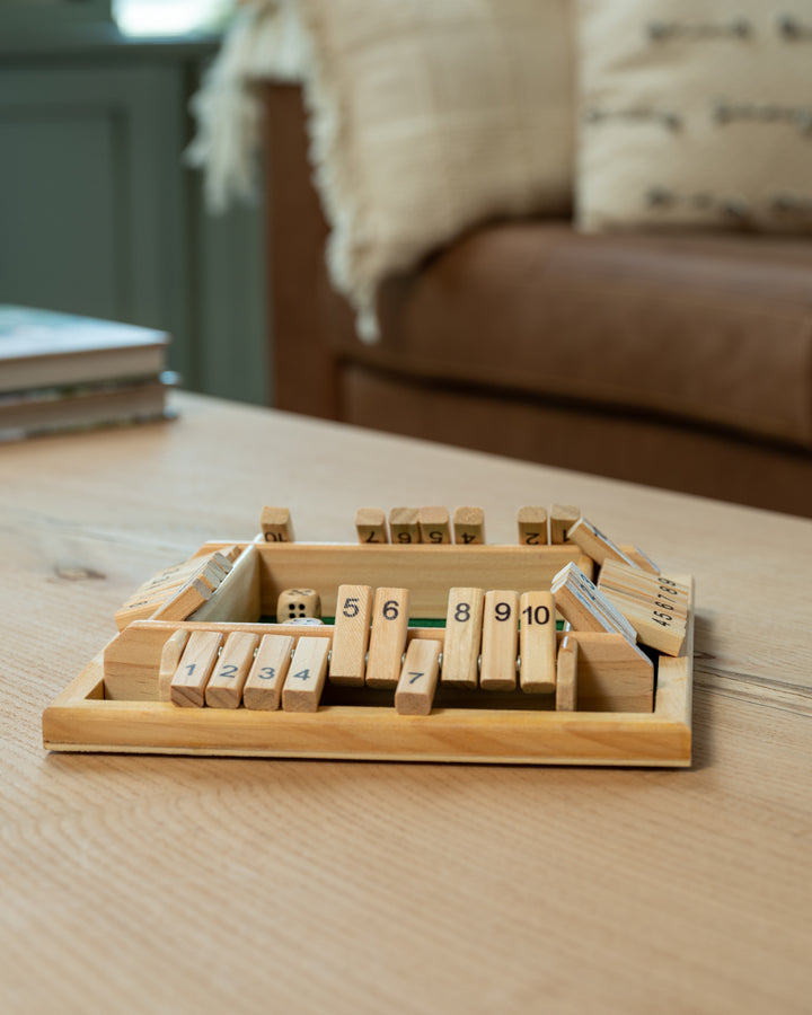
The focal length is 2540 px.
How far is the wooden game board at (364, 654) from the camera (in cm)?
114.4
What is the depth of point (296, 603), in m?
1.269
